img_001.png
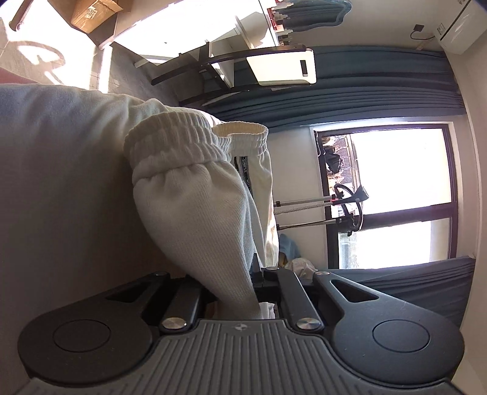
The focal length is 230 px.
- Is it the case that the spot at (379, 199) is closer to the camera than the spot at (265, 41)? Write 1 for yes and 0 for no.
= 0
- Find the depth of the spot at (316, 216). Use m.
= 1.77
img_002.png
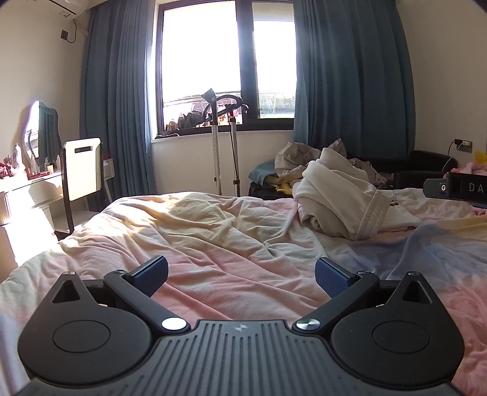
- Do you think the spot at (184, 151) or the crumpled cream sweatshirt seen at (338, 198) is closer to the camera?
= crumpled cream sweatshirt seen at (338, 198)
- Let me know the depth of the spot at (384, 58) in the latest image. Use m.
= 1.42
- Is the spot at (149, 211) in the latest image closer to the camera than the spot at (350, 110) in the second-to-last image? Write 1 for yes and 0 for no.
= 1
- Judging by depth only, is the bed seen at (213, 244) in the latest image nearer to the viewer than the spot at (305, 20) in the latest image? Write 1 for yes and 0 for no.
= 1
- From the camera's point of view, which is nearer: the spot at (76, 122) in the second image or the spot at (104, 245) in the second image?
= spot at (104, 245) in the second image
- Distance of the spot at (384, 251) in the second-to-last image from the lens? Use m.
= 1.72
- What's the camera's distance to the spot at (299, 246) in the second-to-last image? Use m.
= 1.79
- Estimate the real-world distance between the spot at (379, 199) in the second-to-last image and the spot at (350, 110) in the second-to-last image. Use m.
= 0.82
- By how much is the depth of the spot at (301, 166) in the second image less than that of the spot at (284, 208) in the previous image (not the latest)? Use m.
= 0.32
